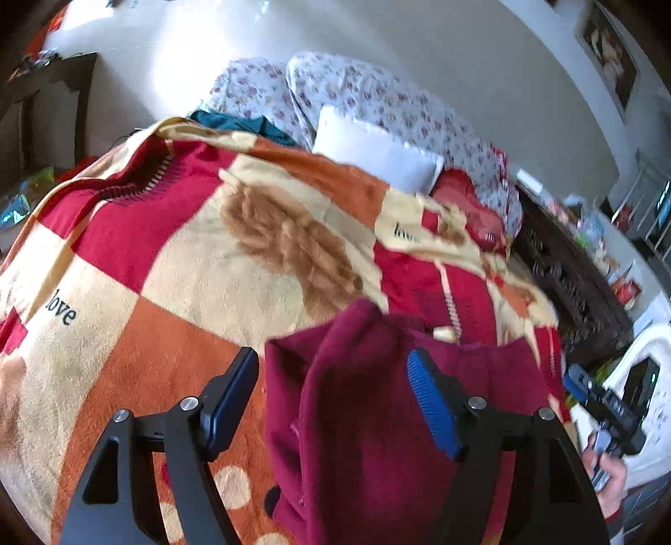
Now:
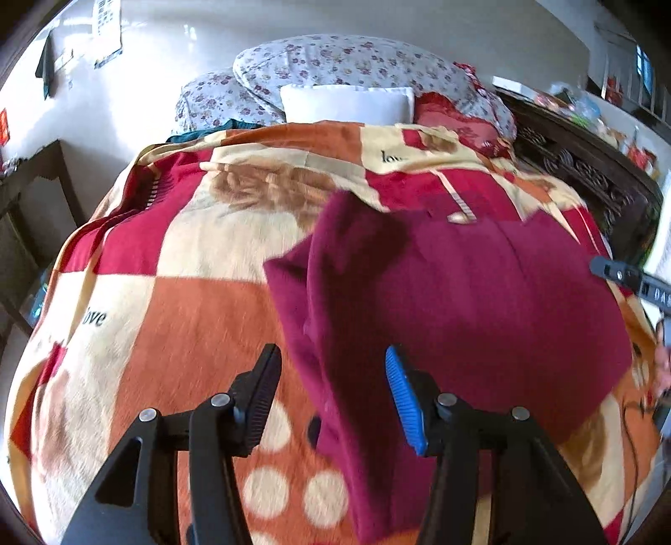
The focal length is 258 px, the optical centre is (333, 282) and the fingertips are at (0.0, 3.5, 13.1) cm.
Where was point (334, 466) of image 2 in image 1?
[282, 532]
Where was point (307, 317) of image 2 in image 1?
[295, 415]
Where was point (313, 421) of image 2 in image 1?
[271, 491]
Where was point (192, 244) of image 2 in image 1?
[188, 277]
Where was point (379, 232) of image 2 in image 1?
[383, 351]
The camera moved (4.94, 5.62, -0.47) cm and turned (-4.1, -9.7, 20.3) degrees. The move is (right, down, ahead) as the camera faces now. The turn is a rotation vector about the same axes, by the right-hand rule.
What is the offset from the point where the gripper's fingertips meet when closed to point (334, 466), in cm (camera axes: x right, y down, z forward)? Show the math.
In image 1: (282, 532)
Lens distortion: too large to triangulate
Depth ≈ 14.1 cm
Right of the camera ≈ 0.0 cm
Down from the camera ≈ 12.4 cm
Offset = (right, down, depth) - fingertips = (0.0, 12.4, 14.1) - (0.0, 3.5, 13.1) = (0.0, 8.9, 1.0) cm
Between the fingers? no
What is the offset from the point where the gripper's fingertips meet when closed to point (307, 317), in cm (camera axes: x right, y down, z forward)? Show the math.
In image 1: (295, 415)
Lens distortion: large, but it mostly cancels out here
With the camera's turn undone = (295, 415) rotated by (4.1, 9.7, -20.3) degrees = (382, 390)
Shift in x = 382 - 307 = 75 px
Pixels from centre = 382 - 333 = 49 px
Depth = (focal length * move right - pixels from centre * move ahead) / shift = (258 * 4.94 - 49 * (-0.47)) / 75 = (1274.52 - (-23.03)) / 75 = 1297.55 / 75 = 17.3 cm
Right of the camera = (x - centre x) * depth / focal length = (307 - 333) * 17.3 / 258 = -1.7 cm
Down from the camera = (y - centre y) * depth / focal length = (317 - 282) * 17.3 / 258 = 2.3 cm
Offset = (right, down, depth) - fingertips = (-1.7, 2.3, 17.3) - (0.0, 3.5, 13.1) = (-1.7, -1.2, 4.2) cm
Between the fingers? no
